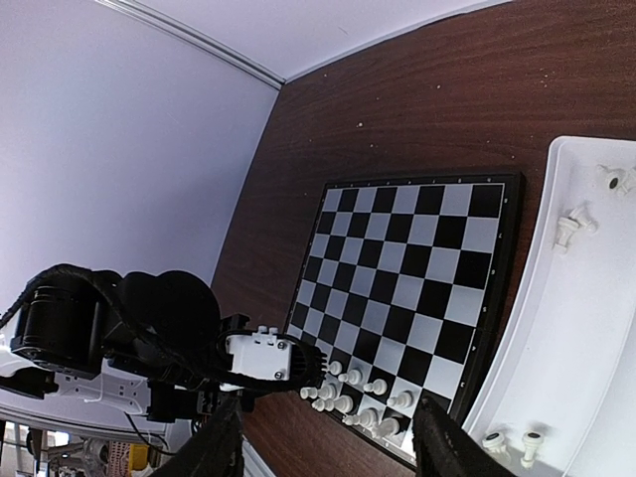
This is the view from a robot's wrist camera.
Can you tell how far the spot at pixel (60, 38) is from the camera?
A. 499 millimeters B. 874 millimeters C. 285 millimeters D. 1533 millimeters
A.
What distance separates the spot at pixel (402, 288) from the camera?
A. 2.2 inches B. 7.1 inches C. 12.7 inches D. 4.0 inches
C.
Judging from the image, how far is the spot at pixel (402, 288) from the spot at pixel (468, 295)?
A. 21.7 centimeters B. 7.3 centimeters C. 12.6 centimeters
B.
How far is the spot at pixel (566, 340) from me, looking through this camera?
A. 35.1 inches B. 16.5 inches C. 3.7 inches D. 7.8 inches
D.
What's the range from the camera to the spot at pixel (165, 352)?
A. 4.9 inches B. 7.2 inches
B.
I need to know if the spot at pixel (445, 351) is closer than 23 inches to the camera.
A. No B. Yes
B.
